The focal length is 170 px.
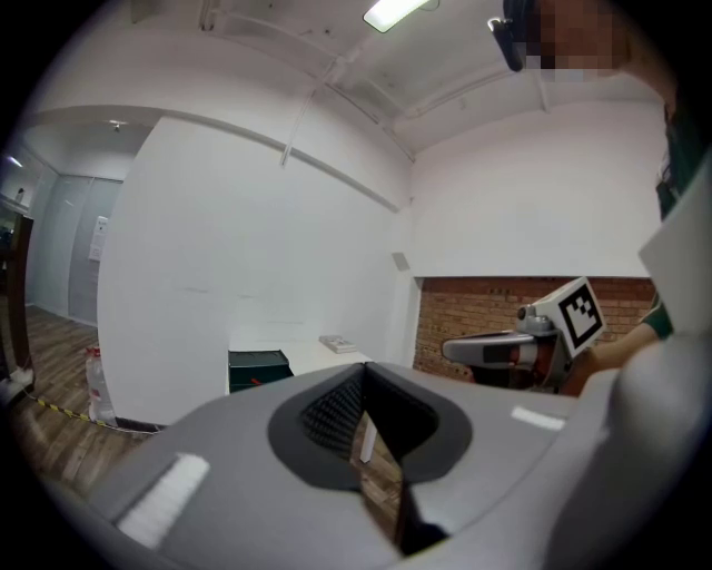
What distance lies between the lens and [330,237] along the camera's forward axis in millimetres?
1249

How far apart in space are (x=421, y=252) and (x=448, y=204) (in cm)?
56.0

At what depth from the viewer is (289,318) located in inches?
41.93

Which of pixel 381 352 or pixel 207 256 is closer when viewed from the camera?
pixel 207 256

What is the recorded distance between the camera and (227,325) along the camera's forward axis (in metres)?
0.827

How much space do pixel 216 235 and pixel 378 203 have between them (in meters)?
1.387

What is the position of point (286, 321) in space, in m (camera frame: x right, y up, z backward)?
(-0.469, -0.249, -1.050)

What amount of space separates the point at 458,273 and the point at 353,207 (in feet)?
3.500

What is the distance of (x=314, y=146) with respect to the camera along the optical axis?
1063 mm

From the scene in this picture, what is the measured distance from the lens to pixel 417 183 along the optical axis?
1.763m

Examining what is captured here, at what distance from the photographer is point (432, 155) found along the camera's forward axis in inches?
65.19

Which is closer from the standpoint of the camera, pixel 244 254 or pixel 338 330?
pixel 244 254

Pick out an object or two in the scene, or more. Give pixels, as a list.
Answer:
- ceiling light (395, 11)

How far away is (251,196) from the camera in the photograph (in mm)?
884

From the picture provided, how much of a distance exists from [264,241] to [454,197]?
5.579 ft

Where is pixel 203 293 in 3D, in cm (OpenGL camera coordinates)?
(-86.3, -5.5, -74.5)

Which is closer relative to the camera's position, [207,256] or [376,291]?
[207,256]

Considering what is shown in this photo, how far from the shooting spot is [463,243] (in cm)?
130.6
